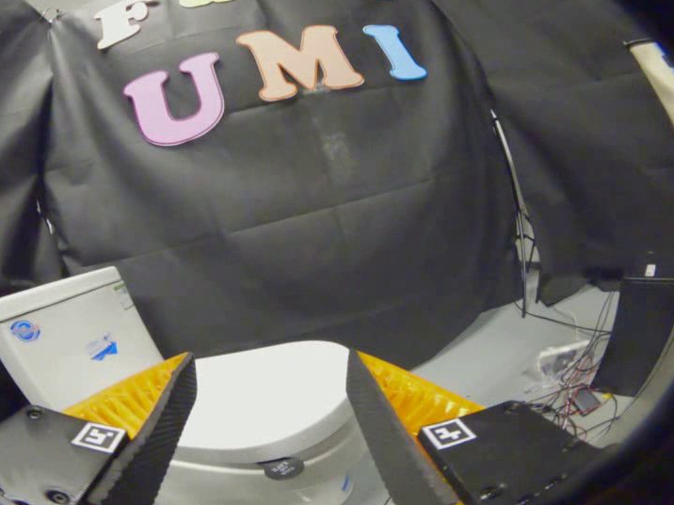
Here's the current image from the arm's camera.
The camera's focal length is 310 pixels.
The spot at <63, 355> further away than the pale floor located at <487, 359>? no
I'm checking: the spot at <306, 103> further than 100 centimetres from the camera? no
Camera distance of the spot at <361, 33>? Depth: 77.8 centimetres.
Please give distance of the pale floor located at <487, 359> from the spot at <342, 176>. The distance is about 81.7 centimetres.
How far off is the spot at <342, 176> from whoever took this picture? Its depth is about 81.2 centimetres.
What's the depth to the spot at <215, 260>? About 77.2 centimetres from the camera.
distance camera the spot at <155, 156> The camera is 70.1 centimetres from the spot at <155, 156>.
